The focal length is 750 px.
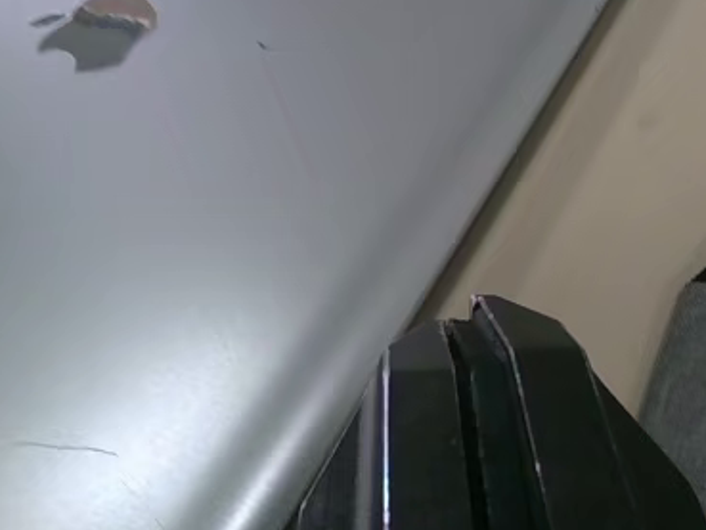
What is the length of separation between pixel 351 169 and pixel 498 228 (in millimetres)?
32

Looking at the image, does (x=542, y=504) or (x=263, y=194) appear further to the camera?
(x=263, y=194)

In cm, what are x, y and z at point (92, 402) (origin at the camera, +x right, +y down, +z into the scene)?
(-3.7, 2.0, 11.0)

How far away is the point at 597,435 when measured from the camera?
0.064 metres

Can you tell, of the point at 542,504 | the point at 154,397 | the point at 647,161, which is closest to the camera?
the point at 542,504

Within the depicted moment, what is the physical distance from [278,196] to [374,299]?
24 mm

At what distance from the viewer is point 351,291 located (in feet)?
0.369

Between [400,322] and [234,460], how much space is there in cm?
3.0

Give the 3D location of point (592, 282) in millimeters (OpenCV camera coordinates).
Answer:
(43, 3, 134)

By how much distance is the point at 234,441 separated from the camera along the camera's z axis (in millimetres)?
102

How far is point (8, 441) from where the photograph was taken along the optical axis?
0.111 meters

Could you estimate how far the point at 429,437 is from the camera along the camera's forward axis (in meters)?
0.065

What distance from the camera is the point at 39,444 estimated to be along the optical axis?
0.109 meters

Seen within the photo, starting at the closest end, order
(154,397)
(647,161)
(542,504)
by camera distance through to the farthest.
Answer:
(542,504) → (154,397) → (647,161)

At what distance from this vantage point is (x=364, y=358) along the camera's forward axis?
10.6cm

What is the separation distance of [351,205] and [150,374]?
40 mm

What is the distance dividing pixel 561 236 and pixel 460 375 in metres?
0.073

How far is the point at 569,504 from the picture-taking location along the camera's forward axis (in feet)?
0.192

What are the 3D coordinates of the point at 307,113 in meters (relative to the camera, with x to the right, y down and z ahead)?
(-0.008, -0.026, 0.130)

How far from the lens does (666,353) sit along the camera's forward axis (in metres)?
0.126

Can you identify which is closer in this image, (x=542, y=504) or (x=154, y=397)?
(x=542, y=504)

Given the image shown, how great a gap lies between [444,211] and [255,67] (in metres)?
0.044

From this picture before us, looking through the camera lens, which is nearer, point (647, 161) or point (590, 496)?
point (590, 496)
